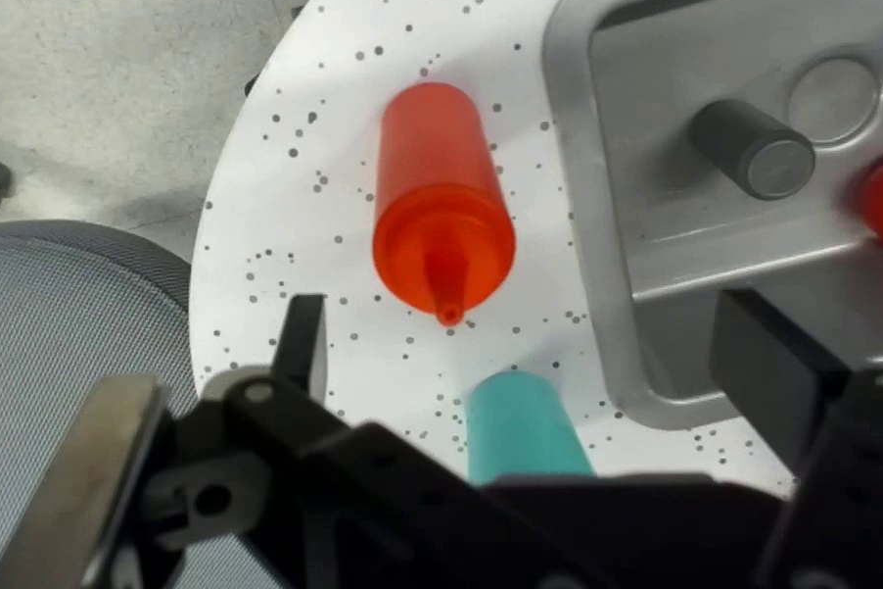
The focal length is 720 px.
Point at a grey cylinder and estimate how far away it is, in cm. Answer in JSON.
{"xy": [756, 149], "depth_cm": 26.0}
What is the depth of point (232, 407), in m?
0.107
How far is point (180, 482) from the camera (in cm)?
9.8
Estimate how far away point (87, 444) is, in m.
0.094
